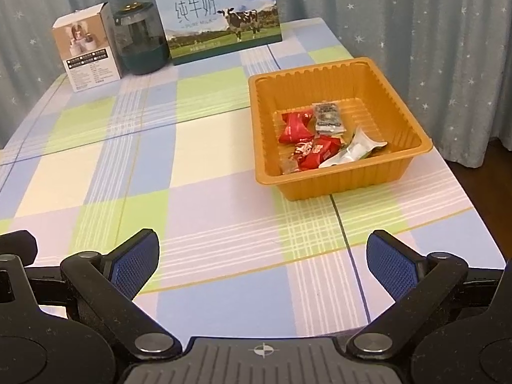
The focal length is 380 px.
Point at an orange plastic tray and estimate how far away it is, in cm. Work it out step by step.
Location: (404, 120)
Edges: (253, 142), (411, 113)
Apparent size = sqrt((411 - 253)^2 + (142 - 113)^2) = 161 px
Physical size: about 21.6 cm
Distance from the camera = focal length * physical size / apparent size = 380 * 21.6 / 161 = 51.0 cm
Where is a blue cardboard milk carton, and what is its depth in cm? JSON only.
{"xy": [219, 20], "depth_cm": 84.2}
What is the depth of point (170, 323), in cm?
36.0
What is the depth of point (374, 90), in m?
0.580
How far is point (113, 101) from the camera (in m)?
0.790
